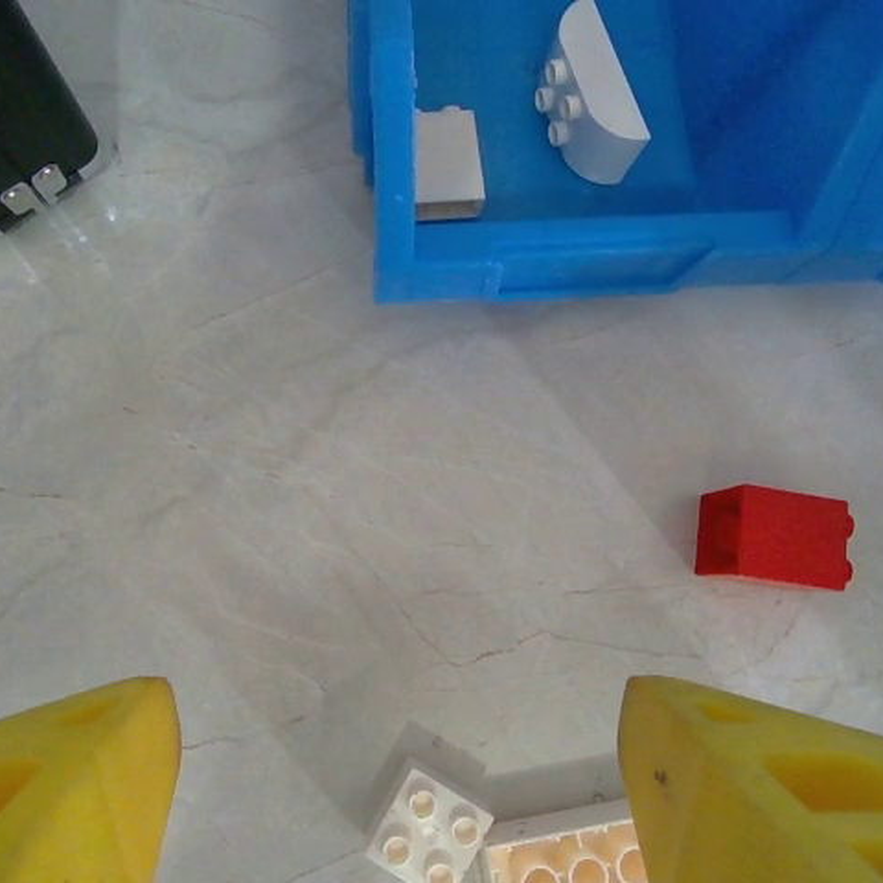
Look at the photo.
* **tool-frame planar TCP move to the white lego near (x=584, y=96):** Right by 71 mm, up by 71 mm
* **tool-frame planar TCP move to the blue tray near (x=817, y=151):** Right by 134 mm, up by 56 mm
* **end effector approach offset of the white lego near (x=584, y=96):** 229 mm
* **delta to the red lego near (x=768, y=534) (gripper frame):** Right by 128 mm, down by 63 mm, forward by 139 mm
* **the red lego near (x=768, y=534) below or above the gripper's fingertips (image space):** Above
